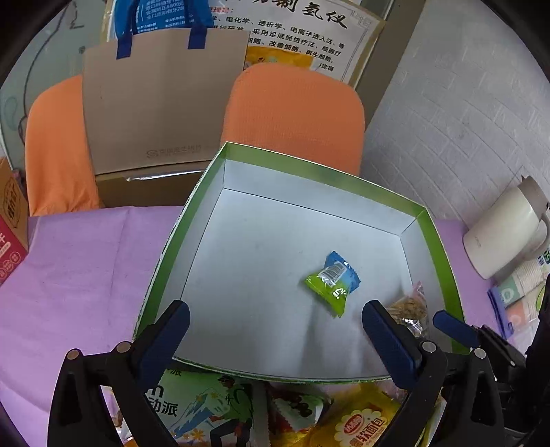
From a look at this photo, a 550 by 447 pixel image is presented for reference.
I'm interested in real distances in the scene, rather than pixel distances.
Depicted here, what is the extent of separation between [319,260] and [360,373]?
12.8cm

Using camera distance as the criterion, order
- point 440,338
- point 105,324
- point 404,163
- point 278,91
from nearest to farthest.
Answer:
point 105,324 < point 440,338 < point 278,91 < point 404,163

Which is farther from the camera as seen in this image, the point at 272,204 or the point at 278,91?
the point at 278,91

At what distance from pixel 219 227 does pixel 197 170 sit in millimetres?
381

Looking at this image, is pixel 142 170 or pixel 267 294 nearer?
pixel 267 294

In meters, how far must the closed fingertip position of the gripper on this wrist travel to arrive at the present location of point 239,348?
0.066

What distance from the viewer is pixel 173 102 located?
383 millimetres

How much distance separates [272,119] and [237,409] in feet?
1.541

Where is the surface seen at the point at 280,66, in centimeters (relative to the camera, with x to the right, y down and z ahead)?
(0.9, -37.5, 33.9)

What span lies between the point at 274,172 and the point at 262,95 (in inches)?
10.14

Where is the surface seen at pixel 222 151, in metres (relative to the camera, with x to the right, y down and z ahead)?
(-0.056, -0.095, 0.205)

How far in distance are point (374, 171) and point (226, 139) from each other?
0.650 meters

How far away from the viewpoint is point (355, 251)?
251mm

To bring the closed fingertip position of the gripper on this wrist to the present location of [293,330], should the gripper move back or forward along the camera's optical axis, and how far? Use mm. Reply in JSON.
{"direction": "forward", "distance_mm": 46}

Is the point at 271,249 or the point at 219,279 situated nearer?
the point at 219,279

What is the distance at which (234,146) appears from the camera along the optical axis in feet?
0.698

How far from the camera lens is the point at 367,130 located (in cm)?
79.3

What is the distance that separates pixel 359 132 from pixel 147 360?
0.583m

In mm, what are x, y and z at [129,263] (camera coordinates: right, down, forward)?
(-144, 22, 171)

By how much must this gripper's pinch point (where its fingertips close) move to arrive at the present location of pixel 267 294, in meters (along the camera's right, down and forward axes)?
(-0.008, 0.014, 0.061)

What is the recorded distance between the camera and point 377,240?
0.273 metres

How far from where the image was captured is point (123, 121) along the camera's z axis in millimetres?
361

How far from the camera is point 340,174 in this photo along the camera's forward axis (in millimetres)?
228

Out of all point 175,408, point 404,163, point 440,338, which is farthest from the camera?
point 404,163

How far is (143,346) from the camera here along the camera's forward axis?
6.4 cm

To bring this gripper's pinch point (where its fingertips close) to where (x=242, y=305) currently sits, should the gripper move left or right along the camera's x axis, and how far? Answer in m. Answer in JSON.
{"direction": "left", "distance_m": 0.030}

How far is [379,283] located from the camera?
23.1cm
